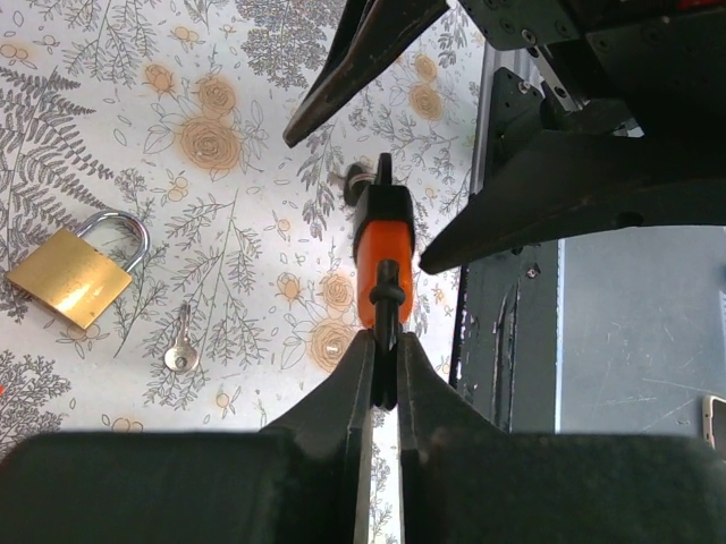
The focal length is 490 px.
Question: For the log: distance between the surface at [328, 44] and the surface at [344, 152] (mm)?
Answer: 103 millimetres

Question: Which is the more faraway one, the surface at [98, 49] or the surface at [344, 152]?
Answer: the surface at [344, 152]

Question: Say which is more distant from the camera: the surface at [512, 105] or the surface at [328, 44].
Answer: the surface at [512, 105]

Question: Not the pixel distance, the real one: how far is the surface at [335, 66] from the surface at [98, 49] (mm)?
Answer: 256 millimetres

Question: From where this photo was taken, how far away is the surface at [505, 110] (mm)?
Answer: 515 millimetres

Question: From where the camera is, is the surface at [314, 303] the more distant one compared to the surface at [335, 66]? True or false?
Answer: true

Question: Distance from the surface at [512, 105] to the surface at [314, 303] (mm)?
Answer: 325 millimetres

